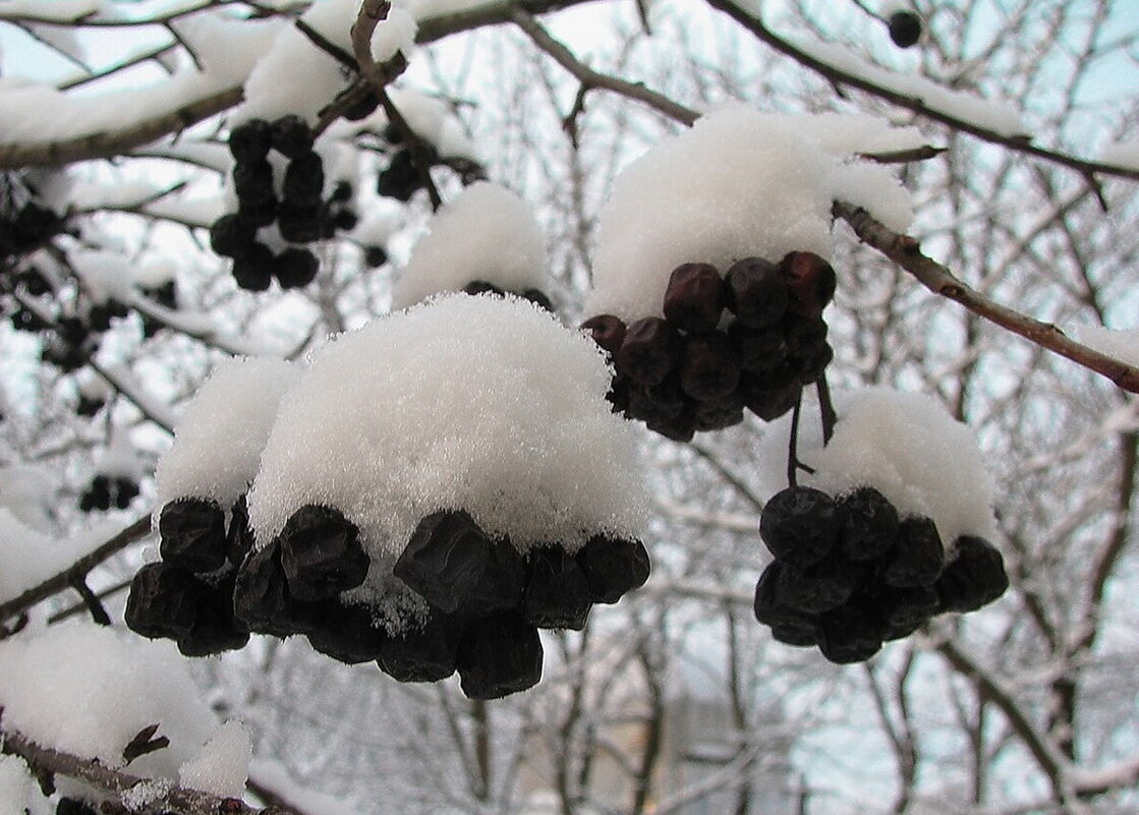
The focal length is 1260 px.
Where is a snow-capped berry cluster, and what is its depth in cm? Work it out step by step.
Position in the image: (721, 345)
Edges: (610, 393), (833, 293)
Size in the image = √((833 - 610)² + (393 - 293)²) = 244 px
Real size ≈ 2.5 cm
Distance = focal length · real size / size in the image = 1260 · 2.5 / 244 = 12.9 cm
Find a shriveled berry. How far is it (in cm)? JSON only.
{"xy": [460, 566], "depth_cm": 9.2}
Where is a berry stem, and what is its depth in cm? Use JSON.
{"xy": [826, 409], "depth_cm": 14.3}
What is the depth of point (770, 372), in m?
0.131
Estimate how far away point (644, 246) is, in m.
0.132
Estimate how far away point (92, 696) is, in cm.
13.0
